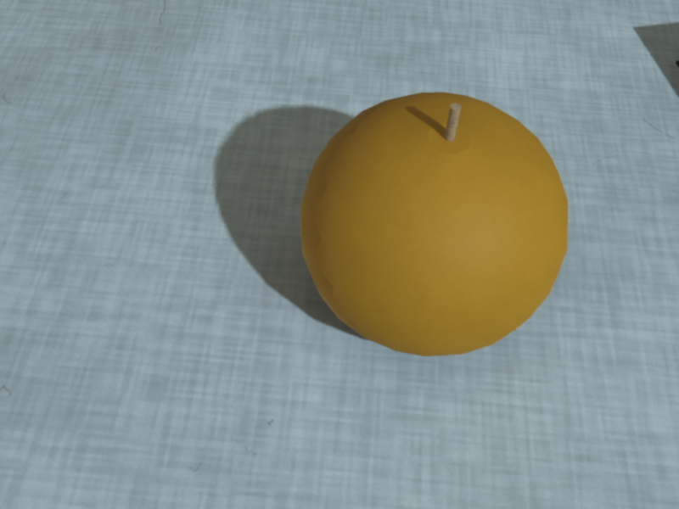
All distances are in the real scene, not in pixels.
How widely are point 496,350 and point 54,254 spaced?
14.0cm

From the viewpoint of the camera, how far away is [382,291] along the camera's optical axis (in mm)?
192

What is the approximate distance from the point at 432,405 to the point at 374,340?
0.095 feet

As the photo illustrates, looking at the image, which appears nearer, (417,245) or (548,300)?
(417,245)

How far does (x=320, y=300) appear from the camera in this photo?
244 millimetres

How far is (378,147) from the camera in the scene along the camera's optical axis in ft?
0.638

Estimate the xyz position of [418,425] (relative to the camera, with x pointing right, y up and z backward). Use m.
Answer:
(0.022, -0.047, -0.220)

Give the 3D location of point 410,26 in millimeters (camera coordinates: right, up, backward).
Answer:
(29, 93, -324)

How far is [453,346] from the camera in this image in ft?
0.665

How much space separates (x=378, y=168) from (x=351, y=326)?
45 millimetres

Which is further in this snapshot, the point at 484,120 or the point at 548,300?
the point at 548,300

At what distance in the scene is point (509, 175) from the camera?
19.0cm

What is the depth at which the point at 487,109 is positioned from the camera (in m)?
0.205

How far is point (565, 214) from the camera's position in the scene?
0.670ft

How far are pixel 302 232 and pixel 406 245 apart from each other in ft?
0.117

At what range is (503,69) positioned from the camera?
311 millimetres

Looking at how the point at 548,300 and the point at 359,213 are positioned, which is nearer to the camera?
the point at 359,213

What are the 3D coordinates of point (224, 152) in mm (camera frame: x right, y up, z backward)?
(-40, 36, -279)

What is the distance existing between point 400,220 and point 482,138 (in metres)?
0.030

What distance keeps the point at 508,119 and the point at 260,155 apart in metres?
0.103

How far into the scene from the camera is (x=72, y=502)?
204 mm
